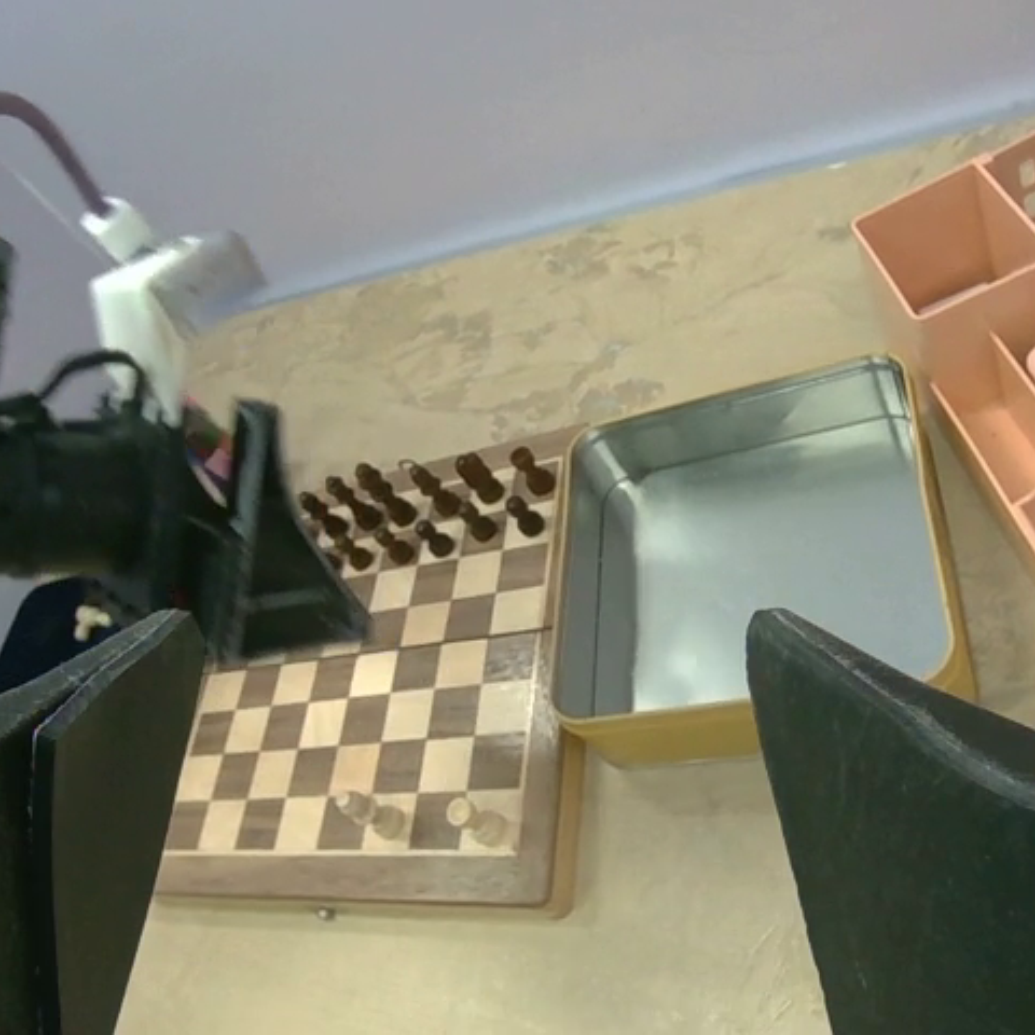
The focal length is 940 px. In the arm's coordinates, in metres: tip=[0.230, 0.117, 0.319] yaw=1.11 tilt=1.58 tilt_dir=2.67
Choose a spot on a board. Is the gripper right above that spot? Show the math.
Board: at (283, 744)
Spot straight below the gripper: (889, 1013)
Offset right in the image ≈ -0.299 m
Offset up in the image ≈ 0.177 m
Image right, in the arm's axes = (cos(yaw), sin(yaw)) = (cos(1.11), sin(1.11)) = (0.445, 0.896)
Image up, in the arm's axes = (-sin(yaw), cos(yaw)) = (-0.896, 0.445)
Move = offset right × image right + offset up × image up = -0.299 × (0.445, 0.896) + 0.177 × (-0.896, 0.445) = (-0.292, -0.189) m
Target = tip + move = (0.230, 0.117) + (-0.292, -0.189) = (-0.062, -0.072) m
Length of the move = √((-0.292)² + (-0.189)²) = 0.348 m
Lined up (within 0.02 m)? 0.348 ≥ 0.02, so no
